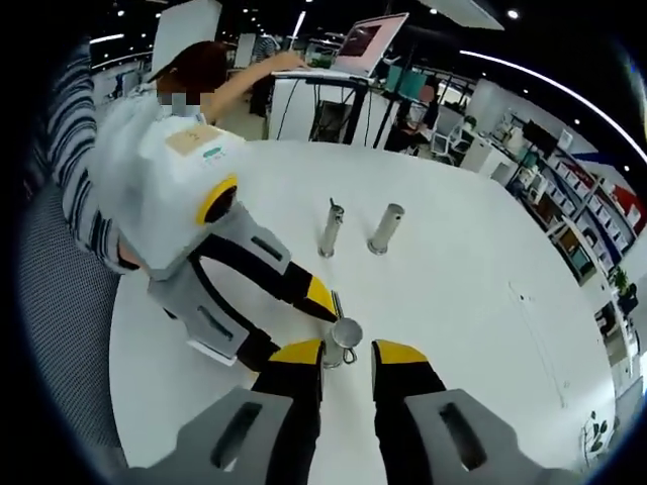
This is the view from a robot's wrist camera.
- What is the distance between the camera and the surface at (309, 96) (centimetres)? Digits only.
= 146.5
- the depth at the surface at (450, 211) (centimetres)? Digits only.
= 39.6
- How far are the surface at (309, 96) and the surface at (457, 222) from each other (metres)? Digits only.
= 1.704
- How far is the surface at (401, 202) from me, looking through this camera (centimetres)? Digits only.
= 36.6
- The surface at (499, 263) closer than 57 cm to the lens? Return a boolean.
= True
